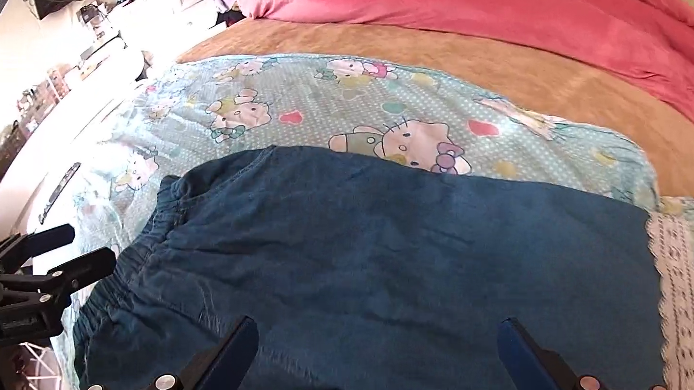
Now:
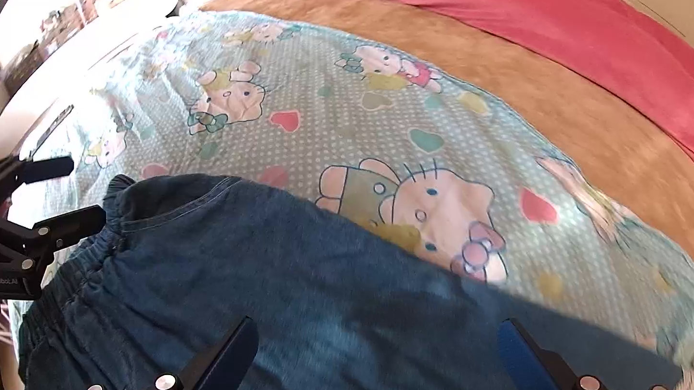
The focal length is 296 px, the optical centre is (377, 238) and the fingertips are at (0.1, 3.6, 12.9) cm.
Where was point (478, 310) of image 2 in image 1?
[457, 189]
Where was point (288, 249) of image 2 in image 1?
[321, 178]
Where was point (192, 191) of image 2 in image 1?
[239, 163]
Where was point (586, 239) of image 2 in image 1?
[525, 139]
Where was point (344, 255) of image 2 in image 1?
[358, 173]
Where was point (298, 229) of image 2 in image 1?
[325, 164]
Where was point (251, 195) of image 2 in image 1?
[288, 152]
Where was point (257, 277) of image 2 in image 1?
[303, 198]
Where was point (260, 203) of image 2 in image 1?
[296, 155]
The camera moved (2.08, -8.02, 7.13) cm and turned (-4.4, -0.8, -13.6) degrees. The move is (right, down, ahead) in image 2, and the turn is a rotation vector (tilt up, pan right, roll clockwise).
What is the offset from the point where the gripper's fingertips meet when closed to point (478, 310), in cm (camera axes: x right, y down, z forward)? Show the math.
Same point in image 1: (457, 189)
Lens distortion: small
Without the rotation = (457, 189) rotated by (4.4, 0.8, 13.6) degrees = (475, 186)
Parallax in y = 186 - 310 = -124 px
Pixels from centre = 186 - 238 = -52 px
Depth = (focal length × move down - pixels from centre × move ahead) / parallax = (296 × (-8.02) - (-52) × 7.13) / (-124) = (-2373.92 - (-370.76)) / (-124) = -2003.16 / (-124) = 16.2 cm
Right of the camera ≈ 5.9 cm
Down from the camera ≈ 4.2 cm
Offset = (right, down, depth) - fingertips = (5.9, 4.2, 16.2) - (0.1, 3.6, 12.9) = (5.8, 0.6, 3.3) cm
Is that point where the fingertips would close? no
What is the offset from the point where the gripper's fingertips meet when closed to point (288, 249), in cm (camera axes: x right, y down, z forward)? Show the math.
Same point in image 1: (321, 178)
Lens distortion: small
Without the rotation = (321, 178) rotated by (4.4, 0.8, 13.6) degrees = (343, 143)
Parallax in y = 143 - 249 = -106 px
Pixels from centre = 143 - 238 = -95 px
Depth = (focal length × move down - pixels from centre × move ahead) / parallax = (296 × (-8.02) - (-95) × 7.13) / (-106) = (-2373.92 - (-677.35)) / (-106) = -1696.57 / (-106) = 16.0 cm
Right of the camera = (x - centre x) × depth / focal length = (288 - 377) × 16.0 / 296 = -4.8 cm
Down from the camera = (y - centre y) × depth / focal length = (249 - 238) × 16.0 / 296 = 0.6 cm
Offset = (right, down, depth) - fingertips = (-4.8, 0.6, 16.0) - (0.1, 3.6, 12.9) = (-4.9, -3.0, 3.1) cm
Is that point where the fingertips would close? no
